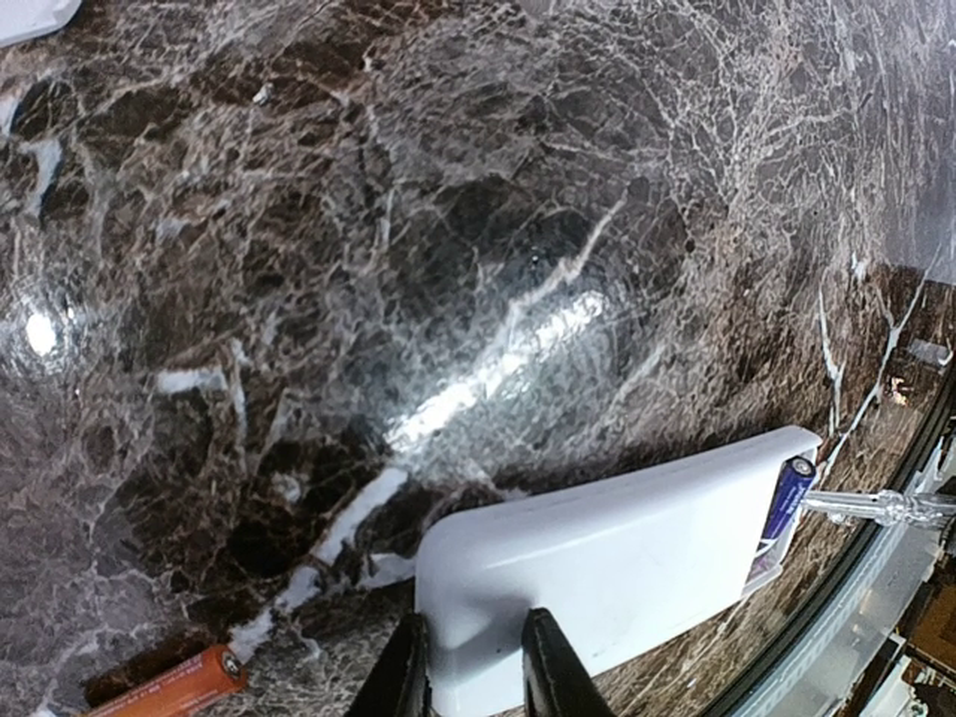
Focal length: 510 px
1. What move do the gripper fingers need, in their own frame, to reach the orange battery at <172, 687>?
left by 0.060 m, down by 0.002 m, back by 0.021 m
